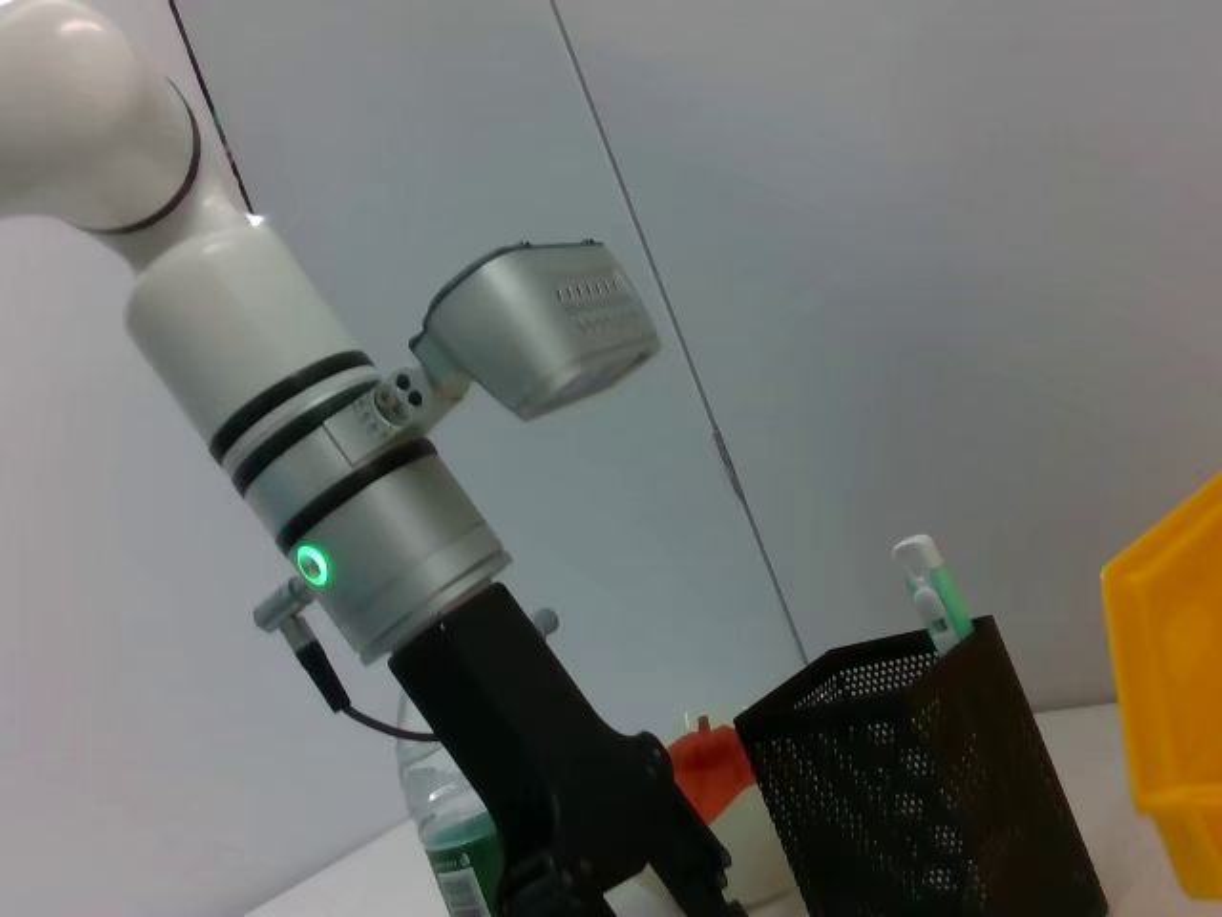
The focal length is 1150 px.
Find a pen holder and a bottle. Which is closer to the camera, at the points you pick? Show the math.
Pen holder: pixel (913, 793), depth ≈ 36.8 cm
Bottle: pixel (461, 841), depth ≈ 49.7 cm
Compare the depths: 36.8 < 49.7
Closer: pen holder
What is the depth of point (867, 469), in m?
0.692
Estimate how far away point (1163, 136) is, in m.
0.544
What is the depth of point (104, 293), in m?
0.944
